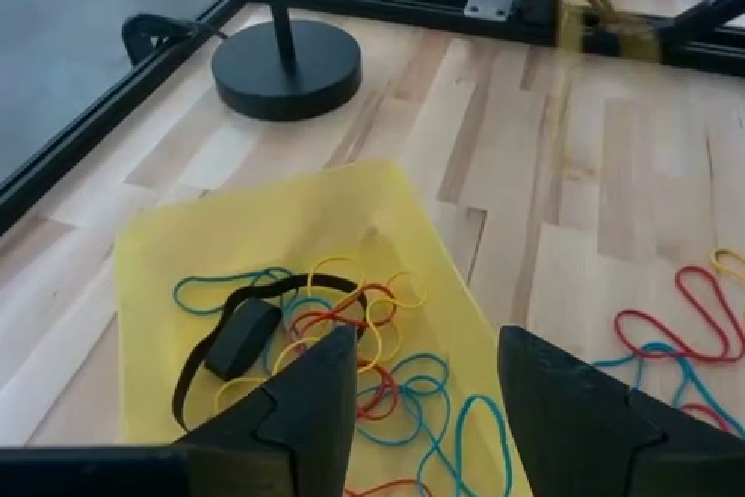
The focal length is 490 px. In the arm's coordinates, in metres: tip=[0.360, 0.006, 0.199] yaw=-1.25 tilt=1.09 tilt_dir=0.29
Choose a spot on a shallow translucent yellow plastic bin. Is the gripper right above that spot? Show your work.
Shallow translucent yellow plastic bin: at (345, 210)
Going straight down, the gripper lands: below the image
Error right in the image: about -0.032 m
Error up in the image: about 0.213 m
Image right, in the arm's axes = (cos(yaw), sin(yaw)) = (cos(-1.25), sin(-1.25)) = (0.315, -0.949)
Image up, in the arm's axes = (-sin(yaw), cos(yaw)) = (0.949, 0.315)
Move = error right * image right + error up * image up = -0.032 * (0.315, -0.949) + 0.213 * (0.949, 0.315) = (0.192, 0.097) m
Target = tip + move = (0.360, 0.006) + (0.192, 0.097) = (0.552, 0.103) m
Length of the move = sqrt(0.192^2 + 0.097^2) = 0.215 m
Lined up (within 0.02 m)? 0.215 >= 0.02, so no
